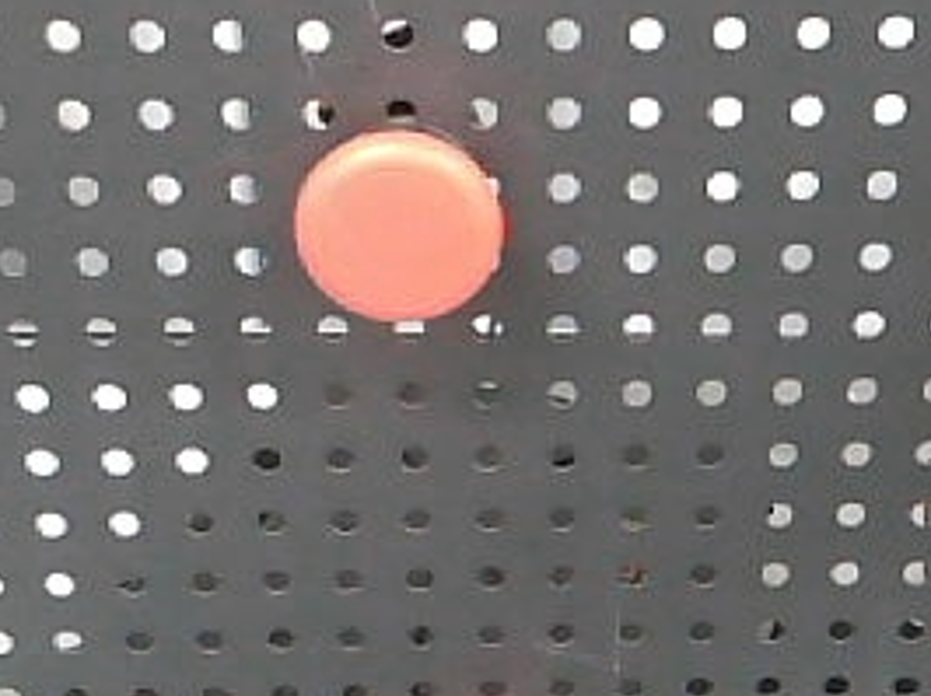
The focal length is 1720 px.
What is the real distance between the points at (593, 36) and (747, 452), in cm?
9.8
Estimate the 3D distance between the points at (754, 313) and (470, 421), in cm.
6.4
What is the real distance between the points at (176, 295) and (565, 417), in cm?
8.5
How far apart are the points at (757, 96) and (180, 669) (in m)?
0.184
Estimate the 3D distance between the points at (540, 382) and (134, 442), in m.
0.087
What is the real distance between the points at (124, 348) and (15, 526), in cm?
5.1
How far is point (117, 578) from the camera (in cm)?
37.9
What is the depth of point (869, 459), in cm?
36.9
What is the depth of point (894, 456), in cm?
36.8
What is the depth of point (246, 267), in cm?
34.7
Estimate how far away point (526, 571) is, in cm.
38.3
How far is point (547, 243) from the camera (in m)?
0.346
